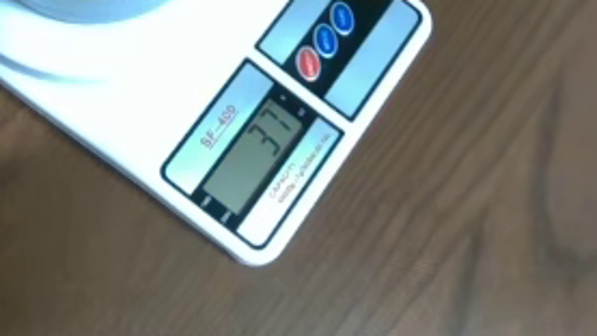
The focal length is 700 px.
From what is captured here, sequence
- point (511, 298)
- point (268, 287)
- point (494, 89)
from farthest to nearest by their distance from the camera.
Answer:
point (494, 89) → point (511, 298) → point (268, 287)

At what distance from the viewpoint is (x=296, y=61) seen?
1.059ft

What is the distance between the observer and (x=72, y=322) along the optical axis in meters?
0.286

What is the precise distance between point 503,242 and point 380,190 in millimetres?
60

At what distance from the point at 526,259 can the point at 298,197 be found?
0.366 feet

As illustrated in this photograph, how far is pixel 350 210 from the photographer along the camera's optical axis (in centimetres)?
32.9

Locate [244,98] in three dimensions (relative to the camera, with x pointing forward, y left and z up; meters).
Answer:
(0.311, 0.025, 0.031)

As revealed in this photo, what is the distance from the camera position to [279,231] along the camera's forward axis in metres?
0.303

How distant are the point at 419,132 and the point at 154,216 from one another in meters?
0.132

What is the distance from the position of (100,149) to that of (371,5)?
145 mm

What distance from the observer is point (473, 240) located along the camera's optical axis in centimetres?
33.9

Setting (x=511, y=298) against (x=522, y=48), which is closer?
(x=511, y=298)

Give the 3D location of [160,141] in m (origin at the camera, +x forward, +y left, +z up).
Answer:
(0.295, 0.059, 0.011)

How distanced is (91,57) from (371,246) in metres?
0.150

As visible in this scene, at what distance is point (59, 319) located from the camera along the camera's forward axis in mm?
284

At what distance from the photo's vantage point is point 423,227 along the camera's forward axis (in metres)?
0.335

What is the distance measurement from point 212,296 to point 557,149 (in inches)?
7.15

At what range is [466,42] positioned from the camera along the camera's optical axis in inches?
14.55

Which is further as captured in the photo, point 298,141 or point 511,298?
point 511,298

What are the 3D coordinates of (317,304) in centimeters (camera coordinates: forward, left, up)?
(31.3, -0.7, -6.0)

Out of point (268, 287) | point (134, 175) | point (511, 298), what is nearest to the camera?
point (134, 175)

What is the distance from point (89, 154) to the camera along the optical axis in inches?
12.11

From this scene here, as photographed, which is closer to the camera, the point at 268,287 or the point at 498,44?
the point at 268,287
